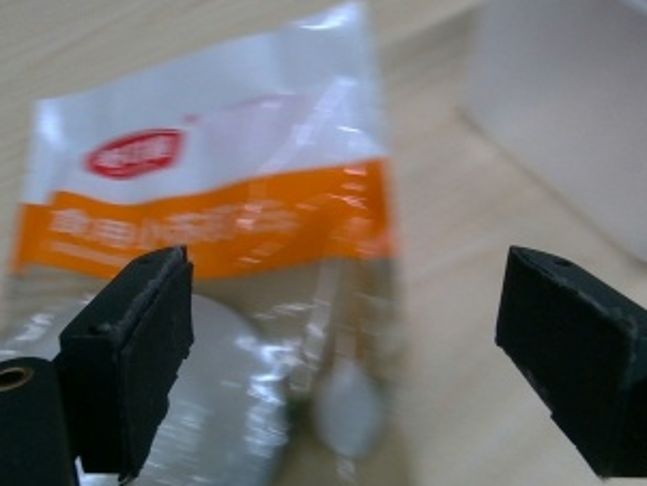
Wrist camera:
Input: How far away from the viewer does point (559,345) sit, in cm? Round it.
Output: 8cm from the camera.
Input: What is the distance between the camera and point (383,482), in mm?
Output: Depth: 141mm.
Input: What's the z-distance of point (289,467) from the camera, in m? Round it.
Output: Somewhere near 0.13m.
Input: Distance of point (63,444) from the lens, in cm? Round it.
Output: Its depth is about 5cm.
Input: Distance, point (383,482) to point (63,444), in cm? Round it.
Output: I get 11cm.
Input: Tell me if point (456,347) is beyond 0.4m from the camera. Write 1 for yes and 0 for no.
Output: 0
